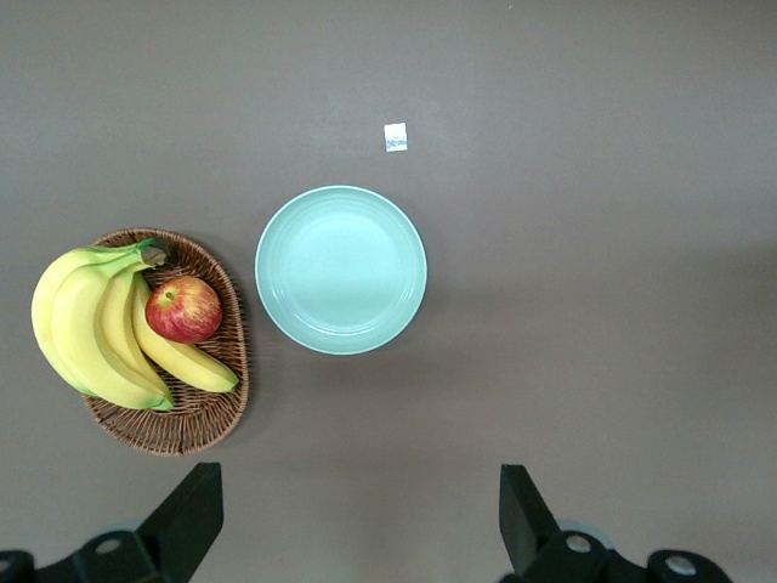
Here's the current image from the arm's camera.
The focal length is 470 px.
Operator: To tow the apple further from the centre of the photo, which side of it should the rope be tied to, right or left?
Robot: Left
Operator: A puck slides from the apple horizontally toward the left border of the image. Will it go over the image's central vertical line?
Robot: No
